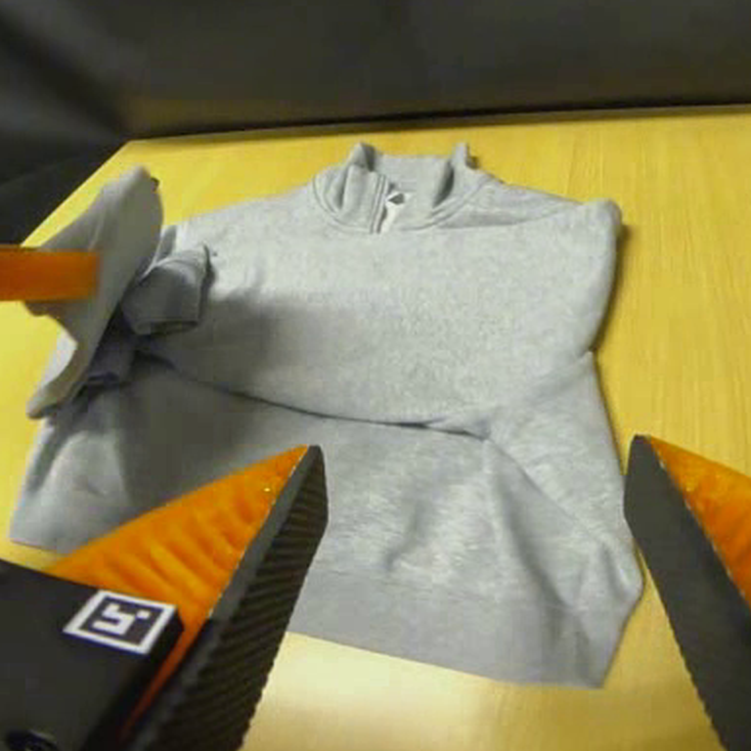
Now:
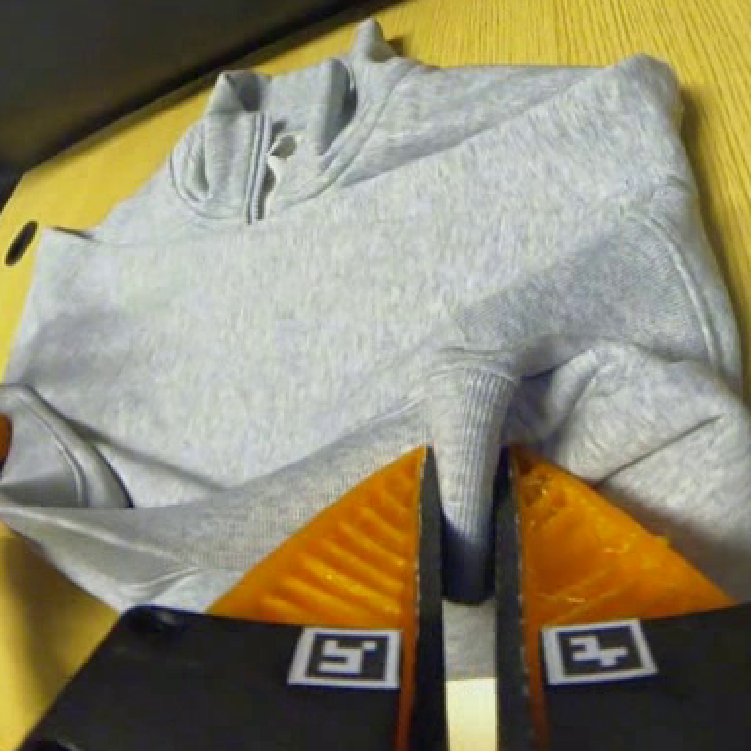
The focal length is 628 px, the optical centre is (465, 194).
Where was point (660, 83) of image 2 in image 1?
[614, 217]
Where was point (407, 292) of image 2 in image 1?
[473, 265]
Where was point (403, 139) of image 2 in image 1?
[482, 213]
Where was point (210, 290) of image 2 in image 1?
[351, 245]
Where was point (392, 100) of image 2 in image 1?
[479, 192]
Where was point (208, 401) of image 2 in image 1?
[343, 296]
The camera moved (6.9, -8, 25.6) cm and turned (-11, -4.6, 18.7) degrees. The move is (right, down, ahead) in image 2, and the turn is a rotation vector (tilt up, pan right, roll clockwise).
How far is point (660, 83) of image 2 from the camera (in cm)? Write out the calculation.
Match in image 1: (614, 217)
Lens distortion: too large to triangulate
Estimated depth ≈ 21.4 cm
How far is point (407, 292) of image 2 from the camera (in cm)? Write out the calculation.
Match in image 1: (473, 265)
Lens distortion: too large to triangulate
Estimated depth ≈ 22.2 cm
